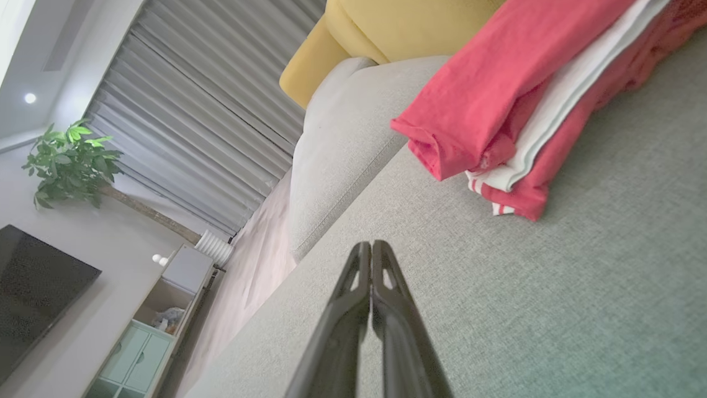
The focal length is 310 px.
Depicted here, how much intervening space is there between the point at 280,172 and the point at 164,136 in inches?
51.45

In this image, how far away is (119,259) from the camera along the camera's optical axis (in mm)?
2749

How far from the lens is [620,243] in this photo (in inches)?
5.04

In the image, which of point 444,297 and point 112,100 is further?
point 112,100

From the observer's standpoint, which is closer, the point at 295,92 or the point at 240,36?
the point at 295,92

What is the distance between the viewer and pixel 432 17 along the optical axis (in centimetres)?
63.4

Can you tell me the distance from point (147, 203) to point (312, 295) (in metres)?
3.944

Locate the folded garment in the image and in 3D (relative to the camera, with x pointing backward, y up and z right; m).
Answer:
[529, 95], at (-0.175, 0.059, 0.101)

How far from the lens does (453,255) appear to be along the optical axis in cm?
19.8

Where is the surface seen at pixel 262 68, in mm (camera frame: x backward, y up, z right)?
(-3401, 1373, -954)

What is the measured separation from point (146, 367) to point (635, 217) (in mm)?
2537

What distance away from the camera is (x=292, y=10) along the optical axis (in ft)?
10.597

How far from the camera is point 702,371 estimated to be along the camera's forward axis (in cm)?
8.5

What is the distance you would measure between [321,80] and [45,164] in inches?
98.87

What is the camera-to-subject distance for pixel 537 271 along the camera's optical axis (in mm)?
149

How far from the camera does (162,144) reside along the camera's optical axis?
360.7 cm

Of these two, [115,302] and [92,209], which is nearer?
[115,302]

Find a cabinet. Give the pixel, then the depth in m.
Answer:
(157, 314), 2.498 m

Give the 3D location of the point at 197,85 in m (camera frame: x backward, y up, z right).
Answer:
(-3.410, 1.199, -1.648)
